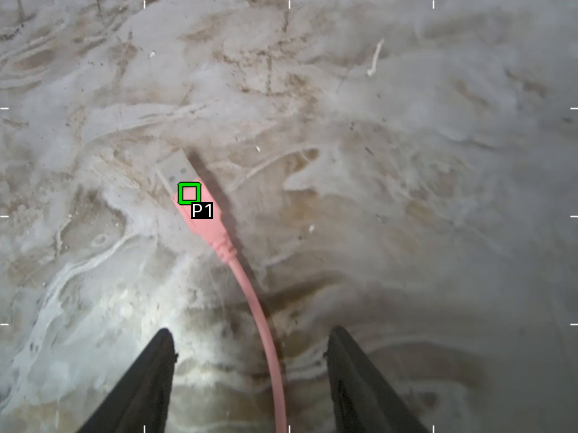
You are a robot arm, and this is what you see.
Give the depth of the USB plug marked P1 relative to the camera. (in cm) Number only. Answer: 12.2
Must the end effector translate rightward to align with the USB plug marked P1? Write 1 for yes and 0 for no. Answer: 0
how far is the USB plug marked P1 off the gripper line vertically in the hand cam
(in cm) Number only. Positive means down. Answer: -2.8
